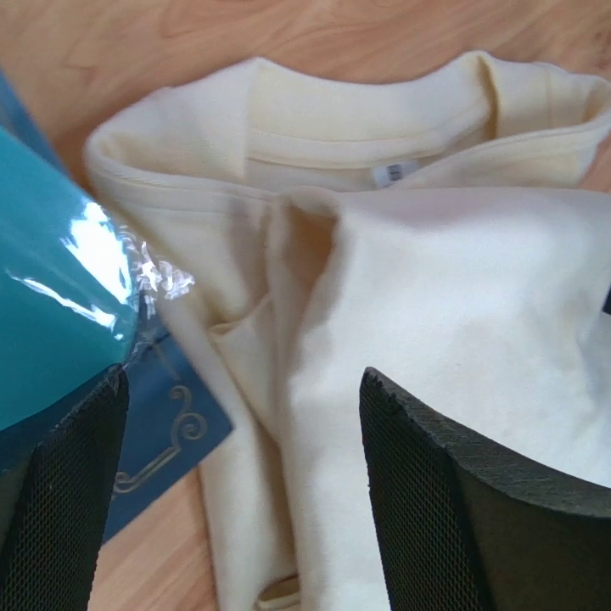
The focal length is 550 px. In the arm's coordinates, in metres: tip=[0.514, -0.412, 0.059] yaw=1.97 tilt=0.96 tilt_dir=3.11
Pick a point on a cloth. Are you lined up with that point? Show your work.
Cloth: at (458, 294)
Spot straight below the gripper: (209, 372)
Error right in the picture ≈ 0.083 m
Error up in the picture ≈ 0.024 m
Picture right, in the arm's axes = (cos(yaw), sin(yaw)) = (cos(1.97), sin(1.97)) = (-0.389, 0.921)
Picture up, in the arm's axes = (-sin(yaw), cos(yaw)) = (-0.921, -0.389)
Move = error right * picture right + error up * picture up = 0.083 * (-0.389, 0.921) + 0.024 * (-0.921, -0.389) = (-0.054, 0.067) m
Target = tip + move = (0.514, -0.412) + (-0.054, 0.067) = (0.460, -0.345) m
Distance to move = sqrt((-0.054)^2 + 0.067^2) = 0.086 m
Lined up (within 0.02 m)? 0.086 >= 0.02, so no
